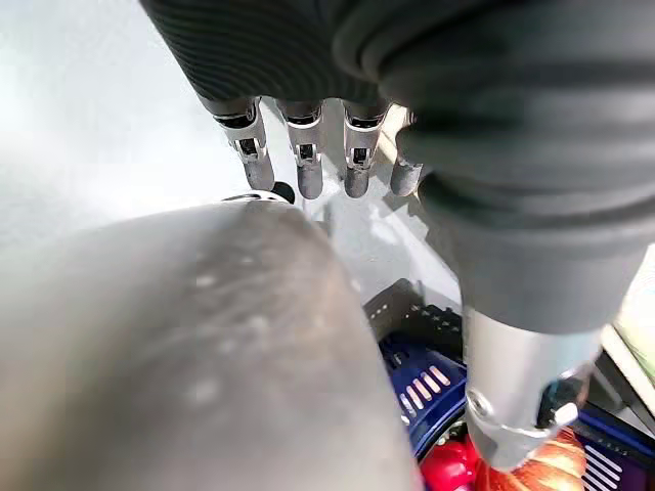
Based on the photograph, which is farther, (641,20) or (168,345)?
(168,345)

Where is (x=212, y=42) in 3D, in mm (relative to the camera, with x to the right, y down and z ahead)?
(-43, -78, 112)

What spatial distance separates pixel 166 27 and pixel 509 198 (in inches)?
5.02

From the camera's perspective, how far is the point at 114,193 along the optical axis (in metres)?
0.606

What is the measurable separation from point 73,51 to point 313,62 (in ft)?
2.305

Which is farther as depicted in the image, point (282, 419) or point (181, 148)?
point (181, 148)

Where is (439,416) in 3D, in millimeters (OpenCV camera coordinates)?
(148, 215, 453)

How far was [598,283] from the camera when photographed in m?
0.103

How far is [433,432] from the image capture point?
17.55 inches

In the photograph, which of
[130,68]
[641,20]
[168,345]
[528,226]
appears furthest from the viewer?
[130,68]

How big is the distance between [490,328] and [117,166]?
0.696m

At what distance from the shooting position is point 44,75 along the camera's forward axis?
554 mm

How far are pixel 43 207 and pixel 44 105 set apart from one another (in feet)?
0.584

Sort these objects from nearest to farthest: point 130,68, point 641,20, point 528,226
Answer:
point 641,20
point 528,226
point 130,68

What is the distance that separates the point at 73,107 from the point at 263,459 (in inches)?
28.84

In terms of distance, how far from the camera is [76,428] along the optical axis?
10.3 cm

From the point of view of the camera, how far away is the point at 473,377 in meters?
0.166

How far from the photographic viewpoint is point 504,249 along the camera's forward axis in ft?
0.343

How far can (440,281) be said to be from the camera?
2.526ft

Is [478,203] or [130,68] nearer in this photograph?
[478,203]

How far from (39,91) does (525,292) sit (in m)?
0.798

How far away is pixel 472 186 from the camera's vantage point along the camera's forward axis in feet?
0.322

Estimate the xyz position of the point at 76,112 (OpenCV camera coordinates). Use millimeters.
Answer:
(-463, -274, 574)
